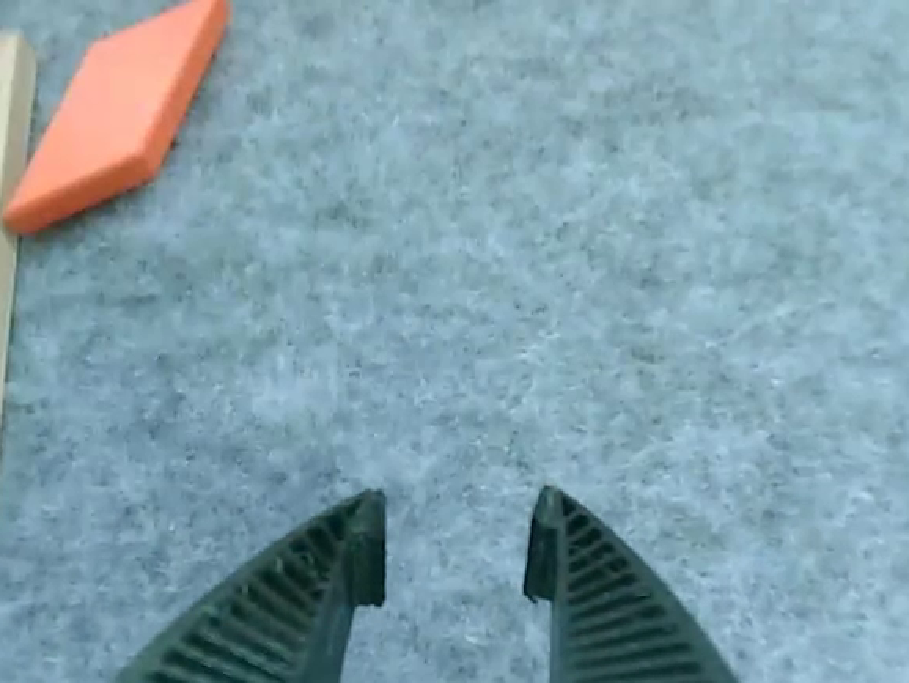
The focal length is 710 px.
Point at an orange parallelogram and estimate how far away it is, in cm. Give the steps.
Position in the image: (118, 107)
Endpoints: (68, 89), (171, 141)
Apparent span = √((171 - 68)² + (141 - 89)²) = 115 px
Real span ≈ 2.8 cm
Depth = focal length × real span / apparent span = 710 × 2.8 / 115 = 17.3 cm
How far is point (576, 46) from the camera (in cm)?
17.4
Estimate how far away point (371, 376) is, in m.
0.154
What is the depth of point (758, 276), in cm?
15.5
